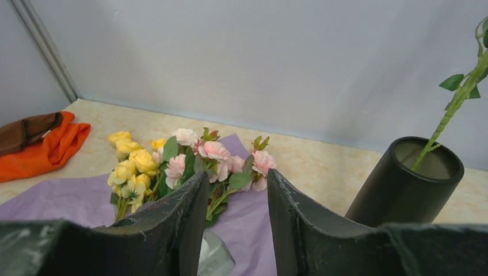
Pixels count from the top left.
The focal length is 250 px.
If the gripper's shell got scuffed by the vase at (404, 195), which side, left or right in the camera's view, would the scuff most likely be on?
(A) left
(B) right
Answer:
(B) right
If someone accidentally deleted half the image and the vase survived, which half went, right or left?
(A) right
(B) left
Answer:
(B) left
